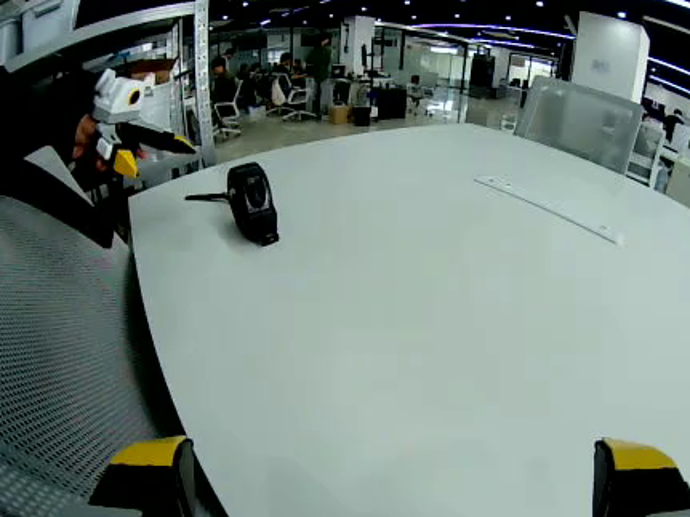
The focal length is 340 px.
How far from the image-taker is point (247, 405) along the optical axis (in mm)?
226

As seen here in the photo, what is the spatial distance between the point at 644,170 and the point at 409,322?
10.143ft

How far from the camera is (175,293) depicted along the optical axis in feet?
1.12

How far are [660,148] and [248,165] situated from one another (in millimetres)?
3135

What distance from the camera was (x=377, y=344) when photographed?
0.27 m

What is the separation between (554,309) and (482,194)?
30.8 cm

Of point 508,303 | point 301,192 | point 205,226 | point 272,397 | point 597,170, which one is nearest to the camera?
point 272,397

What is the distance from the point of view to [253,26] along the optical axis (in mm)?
5495

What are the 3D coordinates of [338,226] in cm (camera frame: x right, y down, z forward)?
(-0.9, -4.3, 45.3)

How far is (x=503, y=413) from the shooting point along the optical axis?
0.21 metres

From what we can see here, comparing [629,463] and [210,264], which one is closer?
[629,463]

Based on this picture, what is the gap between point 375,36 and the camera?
5.52m

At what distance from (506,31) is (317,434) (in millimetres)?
7379

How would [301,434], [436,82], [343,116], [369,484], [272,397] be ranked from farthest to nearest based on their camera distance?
1. [436,82]
2. [343,116]
3. [272,397]
4. [301,434]
5. [369,484]

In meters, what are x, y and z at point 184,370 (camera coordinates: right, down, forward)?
(-0.137, 0.091, 0.253)

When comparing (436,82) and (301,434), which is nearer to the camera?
(301,434)

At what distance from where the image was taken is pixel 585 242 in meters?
0.42

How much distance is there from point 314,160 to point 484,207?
379 millimetres

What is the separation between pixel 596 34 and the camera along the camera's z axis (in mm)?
3071

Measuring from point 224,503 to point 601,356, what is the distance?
33.2cm

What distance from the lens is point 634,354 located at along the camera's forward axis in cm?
23.5

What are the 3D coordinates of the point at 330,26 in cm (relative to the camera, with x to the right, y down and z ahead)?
(-42.9, -470.6, 572.0)

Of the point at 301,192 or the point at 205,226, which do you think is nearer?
the point at 205,226
